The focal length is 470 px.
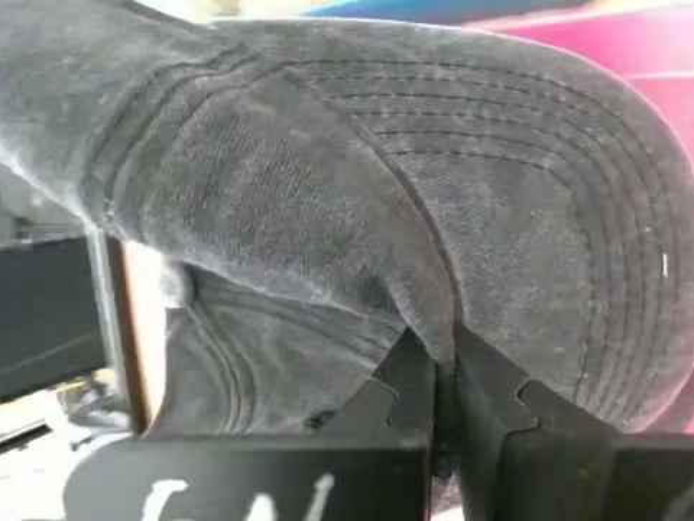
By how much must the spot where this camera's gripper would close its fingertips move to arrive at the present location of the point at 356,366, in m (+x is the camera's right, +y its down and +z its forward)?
(-0.019, 0.008, 0.015)

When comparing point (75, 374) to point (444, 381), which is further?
point (75, 374)

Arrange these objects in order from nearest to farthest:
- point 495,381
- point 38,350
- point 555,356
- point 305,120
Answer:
point 495,381, point 305,120, point 555,356, point 38,350

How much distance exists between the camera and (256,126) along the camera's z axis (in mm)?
102

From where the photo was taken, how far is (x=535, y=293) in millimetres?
126

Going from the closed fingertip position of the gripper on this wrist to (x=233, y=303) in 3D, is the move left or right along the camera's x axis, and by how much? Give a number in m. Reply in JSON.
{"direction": "left", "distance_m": 0.053}

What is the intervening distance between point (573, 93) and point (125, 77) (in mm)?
110

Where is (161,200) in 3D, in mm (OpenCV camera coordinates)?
(-40, -13, 106)

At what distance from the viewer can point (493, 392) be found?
0.226 ft

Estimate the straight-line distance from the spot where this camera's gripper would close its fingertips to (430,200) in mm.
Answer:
37

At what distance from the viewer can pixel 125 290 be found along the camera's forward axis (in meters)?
0.436

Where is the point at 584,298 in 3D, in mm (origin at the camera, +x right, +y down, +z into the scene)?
(70, 11, 130)

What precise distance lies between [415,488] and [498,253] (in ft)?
0.316

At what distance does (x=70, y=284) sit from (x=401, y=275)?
2.112m

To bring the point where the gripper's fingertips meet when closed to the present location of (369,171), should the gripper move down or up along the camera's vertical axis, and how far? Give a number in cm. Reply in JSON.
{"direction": "up", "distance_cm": 4.0}

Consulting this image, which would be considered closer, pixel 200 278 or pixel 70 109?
pixel 70 109

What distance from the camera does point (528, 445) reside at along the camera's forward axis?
54mm

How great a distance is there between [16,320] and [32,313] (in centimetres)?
5.2

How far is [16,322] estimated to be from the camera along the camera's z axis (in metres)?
1.813

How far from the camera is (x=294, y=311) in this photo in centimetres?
12.8

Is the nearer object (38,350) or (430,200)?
(430,200)

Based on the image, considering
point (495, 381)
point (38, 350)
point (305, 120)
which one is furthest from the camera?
point (38, 350)

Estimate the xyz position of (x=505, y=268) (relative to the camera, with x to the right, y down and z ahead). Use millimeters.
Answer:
(43, 2, 123)

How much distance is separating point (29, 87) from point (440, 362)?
0.350 ft

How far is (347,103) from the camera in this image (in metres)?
0.118

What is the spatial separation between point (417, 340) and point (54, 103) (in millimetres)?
94

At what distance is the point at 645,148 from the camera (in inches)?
4.86
